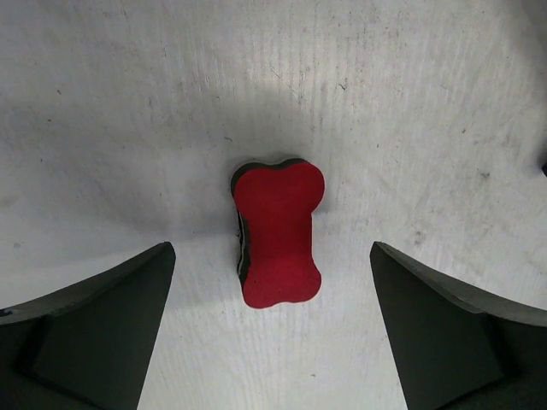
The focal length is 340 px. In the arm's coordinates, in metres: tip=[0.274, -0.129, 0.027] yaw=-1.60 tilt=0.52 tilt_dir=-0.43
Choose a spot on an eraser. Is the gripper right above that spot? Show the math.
Eraser: pixel (277, 232)
Going straight down, the gripper lands at: (271, 247)
Error right in the picture ≈ 0.003 m
Error up in the picture ≈ 0.007 m
Picture right, in the arm's axes = (cos(yaw), sin(yaw)) = (cos(-1.60), sin(-1.60)) = (-0.029, -1.000)
Picture up, in the arm's axes = (-sin(yaw), cos(yaw)) = (1.000, -0.029)
Move = error right × picture right + error up × picture up = 0.003 × (-0.029, -1.000) + 0.007 × (1.000, -0.029) = (0.007, -0.003) m
Target = tip + move = (0.274, -0.129) + (0.007, -0.003) = (0.281, -0.132) m
Distance to move = √(0.007² + (-0.003)²) = 0.008 m
Lined up (within 0.02 m)? 0.008 < 0.02, so yes
